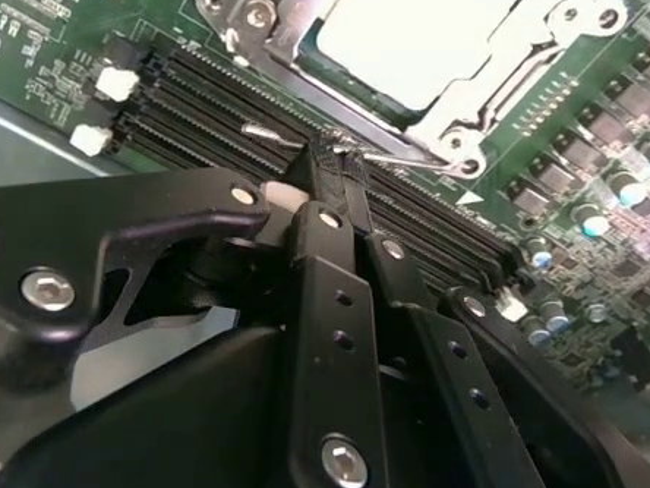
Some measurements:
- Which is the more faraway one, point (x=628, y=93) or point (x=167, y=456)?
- point (x=628, y=93)
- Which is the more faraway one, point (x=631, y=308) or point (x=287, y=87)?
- point (x=631, y=308)
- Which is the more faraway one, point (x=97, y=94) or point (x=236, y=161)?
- point (x=236, y=161)
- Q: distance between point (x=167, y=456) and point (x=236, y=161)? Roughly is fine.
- roughly 5 inches
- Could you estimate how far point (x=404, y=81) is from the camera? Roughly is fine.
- roughly 6 inches
